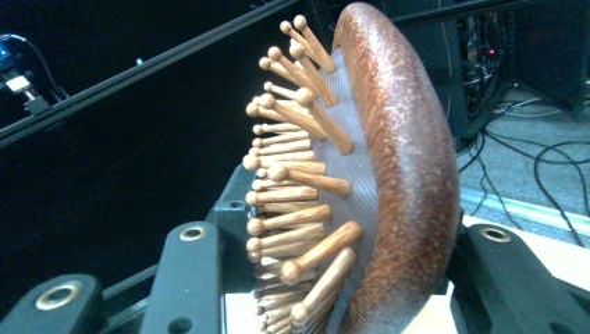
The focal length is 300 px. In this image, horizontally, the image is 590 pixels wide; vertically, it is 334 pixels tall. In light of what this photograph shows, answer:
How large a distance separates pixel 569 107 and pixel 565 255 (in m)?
1.454

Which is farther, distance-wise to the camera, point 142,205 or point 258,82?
point 258,82

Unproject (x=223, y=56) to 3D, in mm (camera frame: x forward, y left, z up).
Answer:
(1153, 272, 421)

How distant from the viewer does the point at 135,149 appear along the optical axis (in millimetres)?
1030

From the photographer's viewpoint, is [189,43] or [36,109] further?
[189,43]

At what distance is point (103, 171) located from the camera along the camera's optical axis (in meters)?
0.984

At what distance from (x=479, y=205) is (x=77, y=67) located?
1.534 metres

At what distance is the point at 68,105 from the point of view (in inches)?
33.79

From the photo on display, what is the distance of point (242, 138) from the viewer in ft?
4.203

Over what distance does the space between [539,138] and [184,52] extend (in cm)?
160.1

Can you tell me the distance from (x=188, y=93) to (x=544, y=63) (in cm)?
164.3

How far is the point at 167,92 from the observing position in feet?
3.441

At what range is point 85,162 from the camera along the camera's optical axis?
944 millimetres

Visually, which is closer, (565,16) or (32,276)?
(32,276)

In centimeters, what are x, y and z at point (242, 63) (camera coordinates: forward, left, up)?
(121.8, 20.8, 41.6)

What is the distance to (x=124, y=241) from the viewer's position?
42.00 inches

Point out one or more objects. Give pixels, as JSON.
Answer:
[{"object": "hairbrush", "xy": [376, 181]}]

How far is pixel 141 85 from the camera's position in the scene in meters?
0.988
